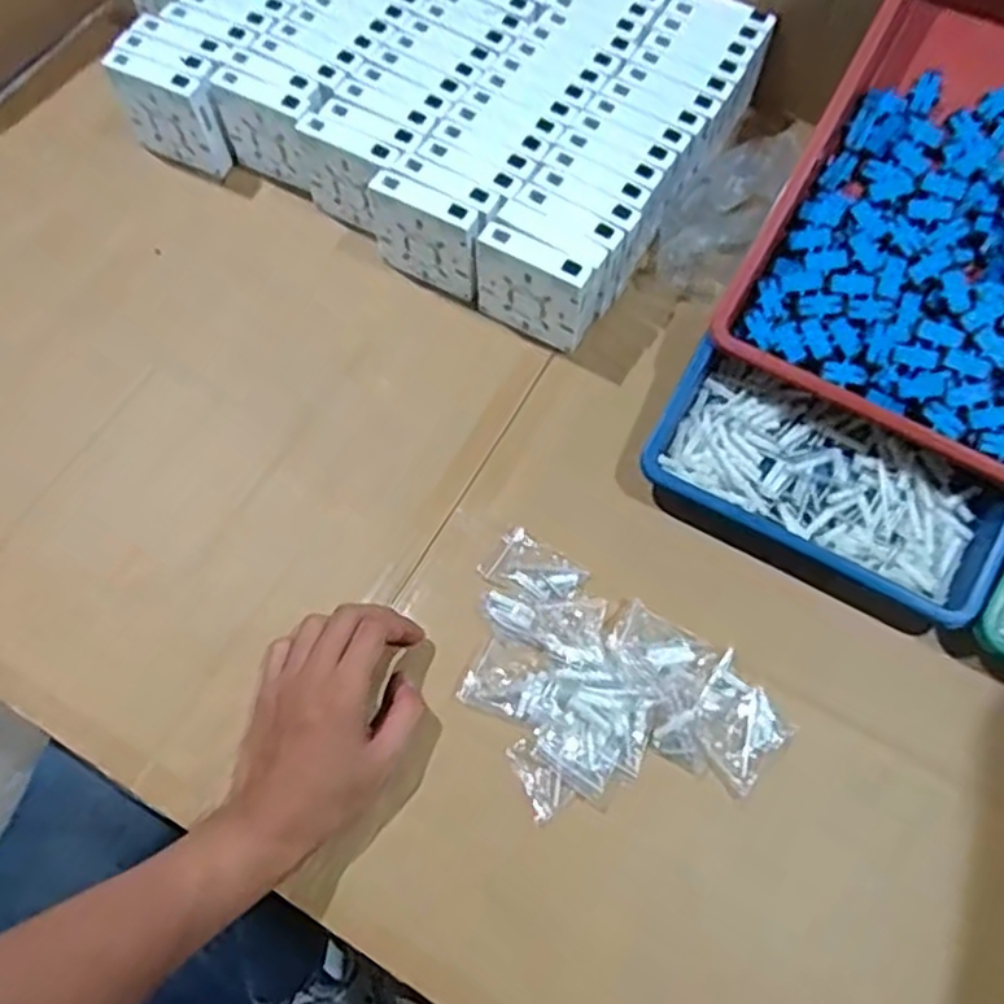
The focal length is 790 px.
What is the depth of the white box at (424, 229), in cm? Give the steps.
Edge pixels: (378, 172), (470, 303)
Real size ≈ 12.6 cm
Size in pixels = √((470 − 378)² + (303 − 172)²) = 160 px
Depth = focal length × real size / size in pixels = 790 × 12.6 / 160 = 62.2 cm
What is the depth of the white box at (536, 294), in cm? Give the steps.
Edge pixels: (476, 260), (594, 319)
Real size ≈ 10.0 cm
Size in pixels = √((594 − 476)² + (319 − 260)²) = 132 px
Depth = focal length × real size / size in pixels = 790 × 10.0 / 132 = 59.8 cm
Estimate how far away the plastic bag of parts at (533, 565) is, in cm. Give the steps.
Edge pixels: (500, 540), (579, 593)
Real size ≈ 6.6 cm
Size in pixels = √((579 − 500)² + (593 − 540)²) = 95 px
Depth = focal length × real size / size in pixels = 790 × 6.6 / 95 = 54.9 cm
